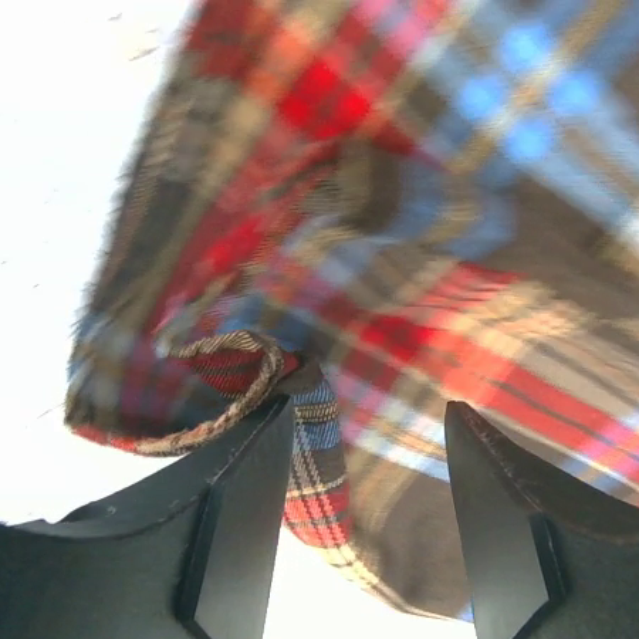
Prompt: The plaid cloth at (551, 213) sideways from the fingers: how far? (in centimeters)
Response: 4.7 centimeters right to line up with the plaid cloth at (551, 213).

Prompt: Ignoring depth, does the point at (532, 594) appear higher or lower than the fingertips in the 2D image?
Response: The point at (532, 594) is lower in the 2D image.

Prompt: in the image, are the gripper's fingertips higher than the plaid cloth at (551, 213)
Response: No.

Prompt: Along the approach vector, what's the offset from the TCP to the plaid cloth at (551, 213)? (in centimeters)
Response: 3.5 centimeters along the approach axis.

